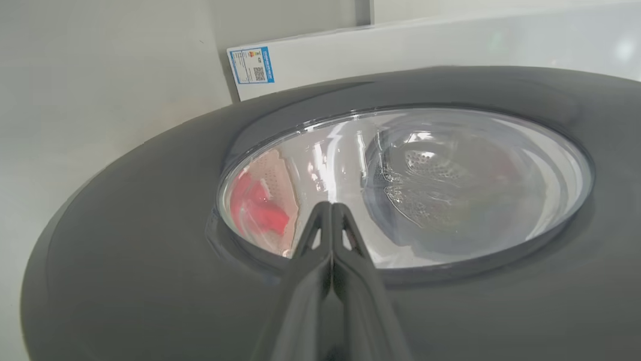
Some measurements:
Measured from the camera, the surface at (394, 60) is 0.431 m away.
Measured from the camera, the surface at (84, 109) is 0.400 m away.
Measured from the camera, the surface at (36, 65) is 0.353 m away.
